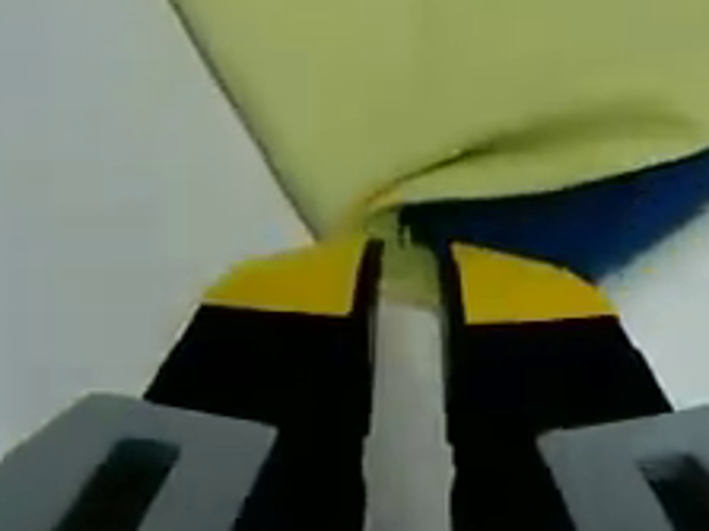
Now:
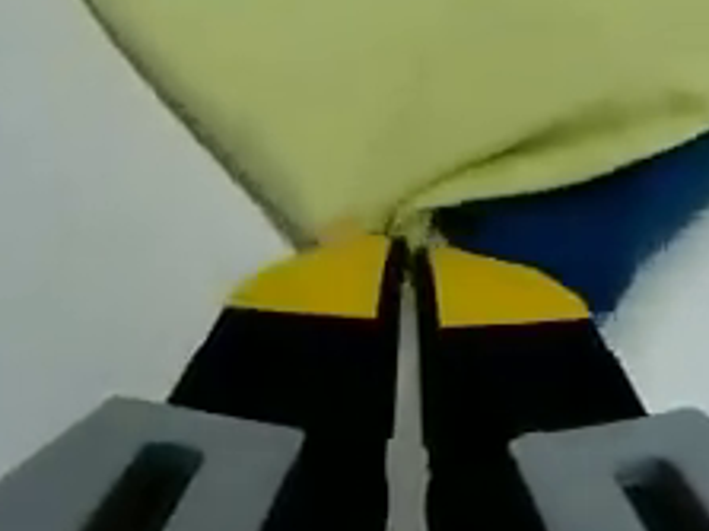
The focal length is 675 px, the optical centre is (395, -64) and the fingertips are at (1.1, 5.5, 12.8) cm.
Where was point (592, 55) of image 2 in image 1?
[612, 45]
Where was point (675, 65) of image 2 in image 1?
[695, 66]
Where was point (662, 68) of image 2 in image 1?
[682, 67]
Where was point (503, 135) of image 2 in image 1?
[511, 120]
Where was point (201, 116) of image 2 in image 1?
[223, 57]
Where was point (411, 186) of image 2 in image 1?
[410, 167]
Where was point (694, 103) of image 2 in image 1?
[694, 118]
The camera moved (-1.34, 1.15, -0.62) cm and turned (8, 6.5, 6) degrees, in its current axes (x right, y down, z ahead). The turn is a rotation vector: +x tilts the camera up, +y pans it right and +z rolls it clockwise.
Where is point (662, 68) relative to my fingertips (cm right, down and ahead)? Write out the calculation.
Match in image 1: (682, 67)
Lens distortion: large, but it has little effect on this depth
Without the rotation = (682, 67) rotated by (-8, -6.5, -6) degrees = (620, 133)
Parallax in y = 133 - 68 = 65 px
Pixels from centre = 133 - (-64) = 197 px
Depth = (focal length * move down - pixels from centre * move ahead) / parallax = (675 * 1.15 - 197 * (-0.62)) / 65 = (776.25 - (-122.14)) / 65 = 898.39 / 65 = 13.8 cm
Right of the camera ≈ 5.9 cm
Down from the camera ≈ 2.9 cm
From the fingertips = (right, down, depth) - fingertips = (5.9, 2.9, 13.8) - (1.1, 5.5, 12.8) = (4.8, -2.6, 1.0) cm
Would the fingertips close on that exact spot? no
